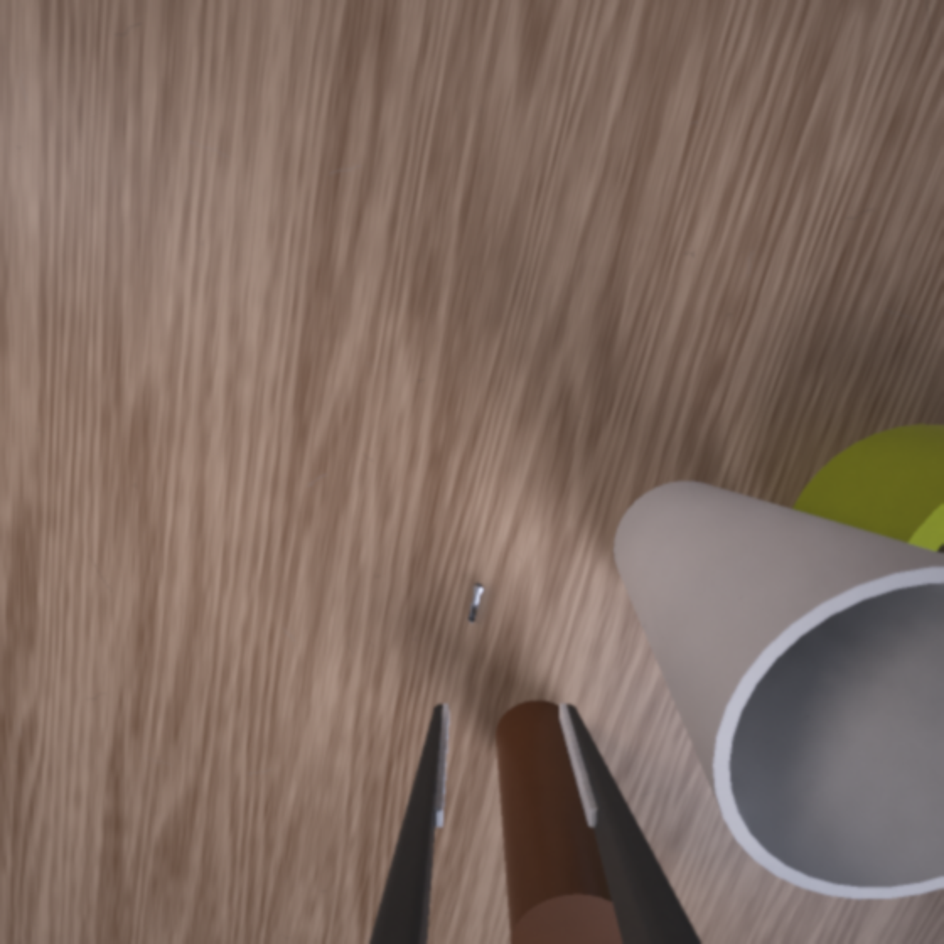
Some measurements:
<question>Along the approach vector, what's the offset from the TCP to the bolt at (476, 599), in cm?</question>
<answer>The bolt at (476, 599): 5.7 cm.</answer>
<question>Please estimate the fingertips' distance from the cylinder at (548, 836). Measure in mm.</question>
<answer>Around 48 mm, I'd say.</answer>
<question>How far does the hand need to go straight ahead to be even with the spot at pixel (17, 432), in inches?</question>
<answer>Something like 2.2 in.</answer>
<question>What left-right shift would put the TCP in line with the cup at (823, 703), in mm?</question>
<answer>Should be 91 mm right.</answer>
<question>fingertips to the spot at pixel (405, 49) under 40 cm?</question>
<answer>Yes.</answer>
